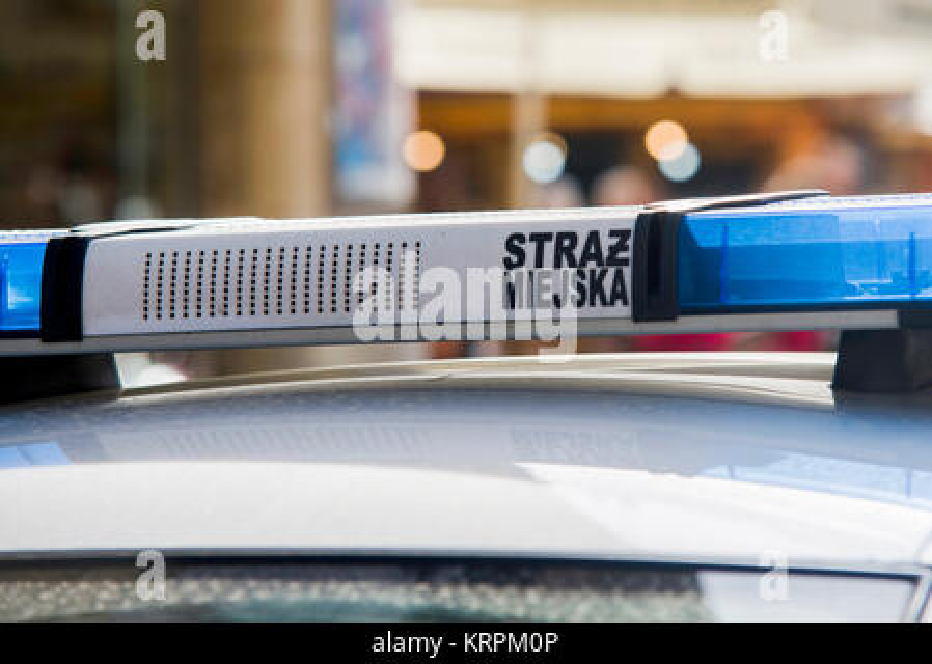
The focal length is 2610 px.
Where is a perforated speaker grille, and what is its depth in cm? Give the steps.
Position in the image: (275, 281)
Endpoints: (144, 289), (420, 270)
Apparent size = √((420 − 144)² + (289 − 270)²) = 277 px
Real size ≈ 22.0 cm
Distance from the camera = focal length × real size / apparent size = 2610 × 22.0 / 277 = 207.3 cm
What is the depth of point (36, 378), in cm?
234.6
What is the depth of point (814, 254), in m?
1.949
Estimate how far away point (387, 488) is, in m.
1.749
